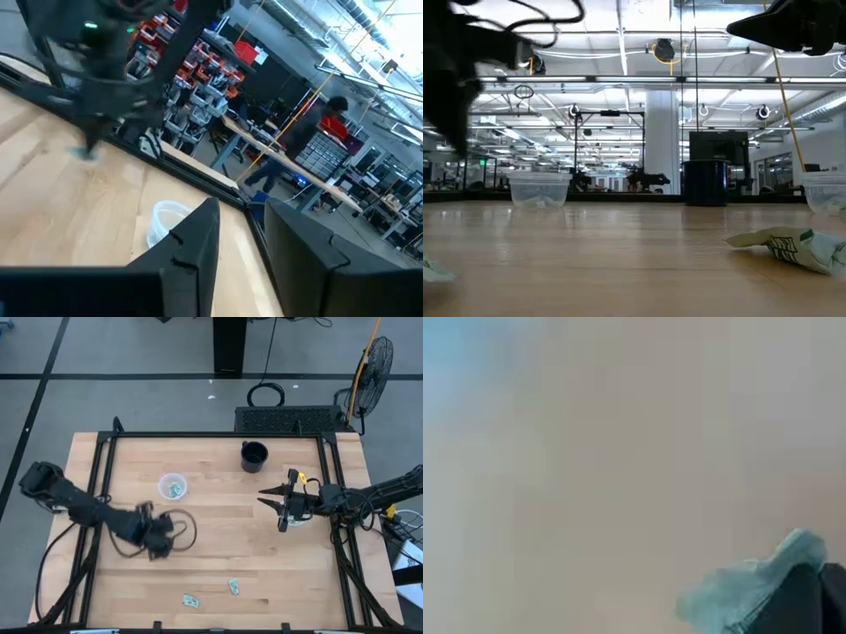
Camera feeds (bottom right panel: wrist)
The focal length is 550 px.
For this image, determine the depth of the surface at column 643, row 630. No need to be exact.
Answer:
That's 19 centimeters.
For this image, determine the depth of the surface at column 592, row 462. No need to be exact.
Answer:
That's 19 centimeters.
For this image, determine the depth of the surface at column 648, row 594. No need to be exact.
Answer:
That's 19 centimeters.
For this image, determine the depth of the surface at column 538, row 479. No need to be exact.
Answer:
That's 20 centimeters.
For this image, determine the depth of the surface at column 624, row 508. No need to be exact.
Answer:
That's 19 centimeters.
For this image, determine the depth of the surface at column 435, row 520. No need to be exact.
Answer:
That's 22 centimeters.
